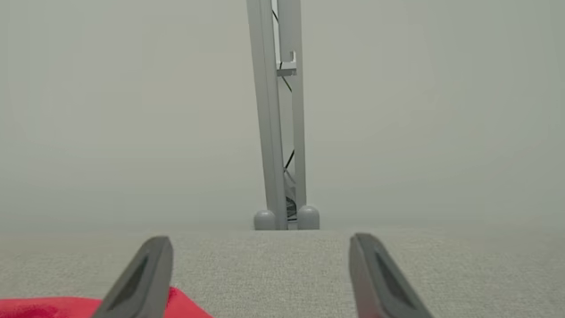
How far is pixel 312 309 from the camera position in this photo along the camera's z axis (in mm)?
338

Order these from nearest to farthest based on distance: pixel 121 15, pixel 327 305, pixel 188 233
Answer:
pixel 327 305, pixel 188 233, pixel 121 15

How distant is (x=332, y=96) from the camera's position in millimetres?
709

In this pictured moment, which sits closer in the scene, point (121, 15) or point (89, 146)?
point (121, 15)

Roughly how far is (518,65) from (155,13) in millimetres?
533

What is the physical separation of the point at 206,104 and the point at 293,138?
151 mm

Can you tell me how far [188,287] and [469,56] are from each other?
1.740 ft

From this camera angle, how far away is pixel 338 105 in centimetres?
71.4

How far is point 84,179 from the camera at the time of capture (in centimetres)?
76.4

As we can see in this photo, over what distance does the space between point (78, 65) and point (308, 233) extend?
1.545 feet

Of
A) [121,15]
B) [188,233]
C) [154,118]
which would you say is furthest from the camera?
[154,118]

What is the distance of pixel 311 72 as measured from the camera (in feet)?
2.29

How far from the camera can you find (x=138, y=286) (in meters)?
0.08

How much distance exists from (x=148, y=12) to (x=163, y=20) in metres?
0.02

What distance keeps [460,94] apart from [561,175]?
225mm

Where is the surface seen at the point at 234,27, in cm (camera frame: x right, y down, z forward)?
(-7.3, -19.2, 67.0)

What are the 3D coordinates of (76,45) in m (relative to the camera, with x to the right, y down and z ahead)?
(-0.319, -0.175, 0.682)

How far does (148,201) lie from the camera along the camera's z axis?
778mm

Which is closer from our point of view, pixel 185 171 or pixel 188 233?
pixel 188 233

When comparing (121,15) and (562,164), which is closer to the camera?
(121,15)

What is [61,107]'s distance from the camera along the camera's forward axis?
71.8 centimetres

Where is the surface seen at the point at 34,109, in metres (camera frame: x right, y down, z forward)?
(-0.413, -0.083, 0.719)

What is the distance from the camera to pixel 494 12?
0.65 m
